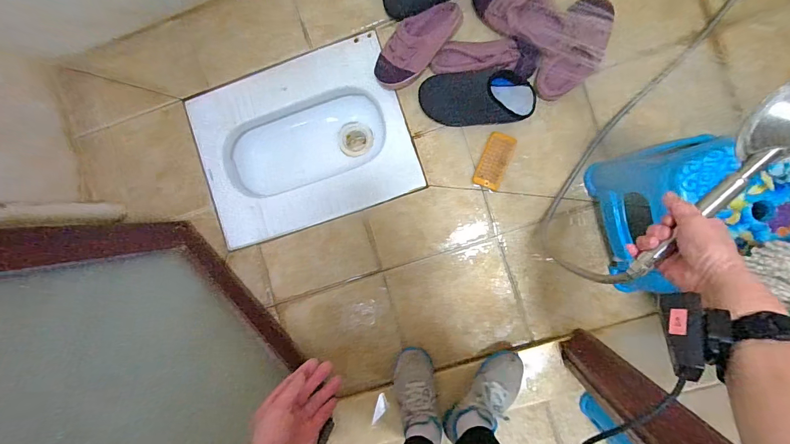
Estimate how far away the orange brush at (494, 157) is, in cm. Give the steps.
Opposite edges: (505, 134), (483, 187)
True size across the view ≈ 13.7 cm
Apparent size = √((505 − 483)² + (187 − 134)²) = 57 px
Focal length ≈ 370 px
Depth = focal length × true size ÷ apparent size = 370 × 13.7 ÷ 57 = 88.9 cm
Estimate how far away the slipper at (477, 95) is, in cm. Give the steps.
Opposite edges: (419, 103), (536, 94)
True size across the view ≈ 27.5 cm
Apparent size = √((536 − 419)² + (103 − 94)²) = 117 px
Depth = focal length × true size ÷ apparent size = 370 × 27.5 ÷ 117 = 87.0 cm
